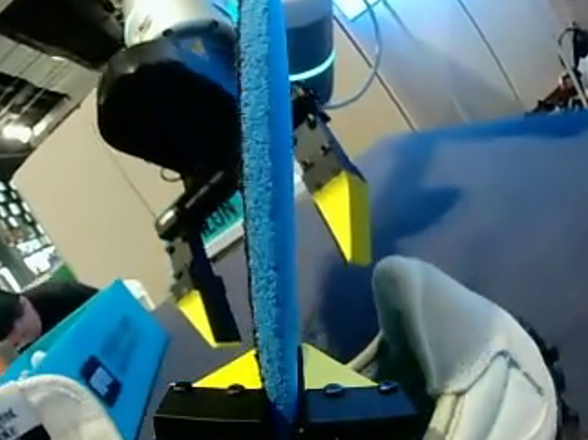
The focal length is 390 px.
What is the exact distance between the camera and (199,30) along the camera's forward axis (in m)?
0.250

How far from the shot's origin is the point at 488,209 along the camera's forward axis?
1.132ft

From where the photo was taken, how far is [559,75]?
2.162 meters

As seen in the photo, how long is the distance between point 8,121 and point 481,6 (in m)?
7.483

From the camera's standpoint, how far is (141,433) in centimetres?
37.5

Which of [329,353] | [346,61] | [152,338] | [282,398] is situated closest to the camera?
[282,398]

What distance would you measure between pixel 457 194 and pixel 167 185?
210.2 centimetres

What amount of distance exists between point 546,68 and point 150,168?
2.774 metres

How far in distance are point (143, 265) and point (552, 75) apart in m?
3.123

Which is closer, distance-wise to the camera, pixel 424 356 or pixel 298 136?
pixel 424 356

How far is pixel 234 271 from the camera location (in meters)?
0.781

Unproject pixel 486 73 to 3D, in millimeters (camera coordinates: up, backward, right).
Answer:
(916, -2123, 1239)

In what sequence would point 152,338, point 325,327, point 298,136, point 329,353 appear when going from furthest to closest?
point 152,338, point 325,327, point 329,353, point 298,136

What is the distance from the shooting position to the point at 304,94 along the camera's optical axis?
198mm

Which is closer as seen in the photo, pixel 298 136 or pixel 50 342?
pixel 298 136

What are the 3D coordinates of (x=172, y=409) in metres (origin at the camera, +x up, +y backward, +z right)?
(-0.043, -0.076, -0.027)

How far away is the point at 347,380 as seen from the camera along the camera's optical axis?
9.1 cm

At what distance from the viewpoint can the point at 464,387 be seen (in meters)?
0.086

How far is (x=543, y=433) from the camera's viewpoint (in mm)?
90

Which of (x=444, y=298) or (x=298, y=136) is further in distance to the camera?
(x=298, y=136)

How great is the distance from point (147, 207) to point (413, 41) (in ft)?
6.314

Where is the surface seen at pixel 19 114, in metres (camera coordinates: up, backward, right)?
(1.886, -5.617, -5.074)

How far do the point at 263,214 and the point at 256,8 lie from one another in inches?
1.77
